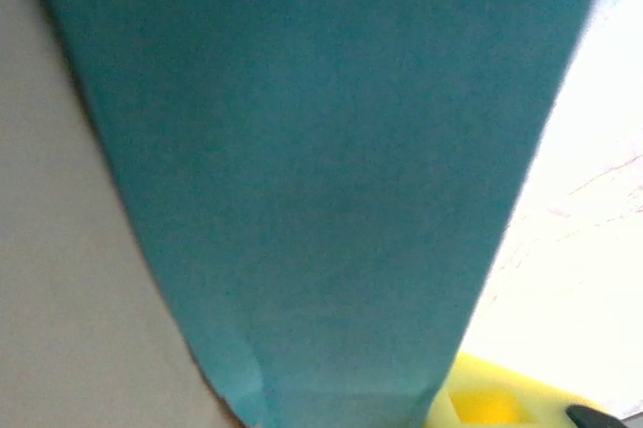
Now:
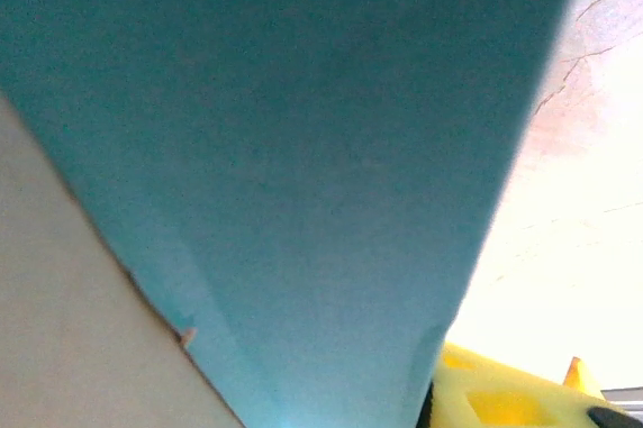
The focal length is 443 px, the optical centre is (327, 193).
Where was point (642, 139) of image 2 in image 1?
[575, 105]
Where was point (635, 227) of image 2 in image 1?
[608, 203]
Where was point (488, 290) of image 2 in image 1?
[489, 317]
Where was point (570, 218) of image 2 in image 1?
[540, 211]
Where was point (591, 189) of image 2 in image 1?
[548, 172]
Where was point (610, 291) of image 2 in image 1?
[613, 284]
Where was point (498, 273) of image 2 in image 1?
[492, 295]
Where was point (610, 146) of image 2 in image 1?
[548, 120]
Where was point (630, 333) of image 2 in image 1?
out of view
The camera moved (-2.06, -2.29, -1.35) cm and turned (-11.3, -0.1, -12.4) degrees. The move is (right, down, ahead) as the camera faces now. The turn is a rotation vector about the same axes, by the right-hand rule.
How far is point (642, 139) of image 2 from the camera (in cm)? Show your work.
In image 1: (575, 105)
Lens distortion: small
Without the rotation = (575, 105) rotated by (11.3, 0.1, 12.4) degrees = (612, 70)
Shift in y = 70 - 139 = -69 px
Pixels from centre = 70 - 193 = -123 px
Depth = (focal length * move down - pixels from centre * move ahead) / shift = (443 * (-2.29) - (-123) * (-1.35)) / (-69) = (-1014.47 - 166.05) / (-69) = -1180.52 / (-69) = 17.1 cm
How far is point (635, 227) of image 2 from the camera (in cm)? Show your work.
In image 1: (608, 203)
Lens distortion: small
Without the rotation = (608, 203) rotated by (11.3, 0.1, 12.4) degrees = (610, 176)
Shift in y = 176 - 227 = -51 px
Pixels from centre = 176 - 193 = -17 px
Depth = (focal length * move down - pixels from centre * move ahead) / shift = (443 * (-2.29) - (-17) * (-1.35)) / (-51) = (-1014.47 - 22.95) / (-51) = -1037.42 / (-51) = 20.3 cm
